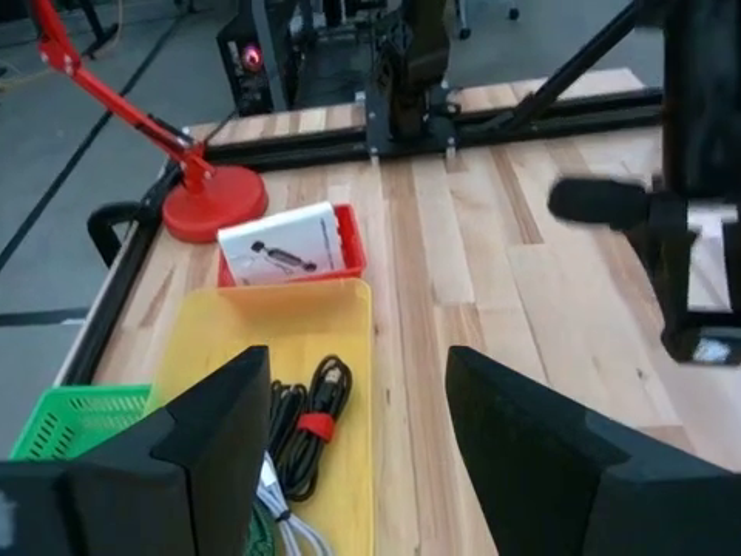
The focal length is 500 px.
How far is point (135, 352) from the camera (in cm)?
54.5
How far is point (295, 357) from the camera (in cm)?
50.3
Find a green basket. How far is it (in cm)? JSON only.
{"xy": [82, 414], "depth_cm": 46.4}
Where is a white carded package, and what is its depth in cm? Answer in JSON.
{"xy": [280, 247], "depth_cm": 51.0}
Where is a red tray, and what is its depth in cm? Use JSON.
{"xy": [352, 249], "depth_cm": 54.6}
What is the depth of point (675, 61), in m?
0.309
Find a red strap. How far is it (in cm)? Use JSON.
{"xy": [315, 422], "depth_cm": 41.5}
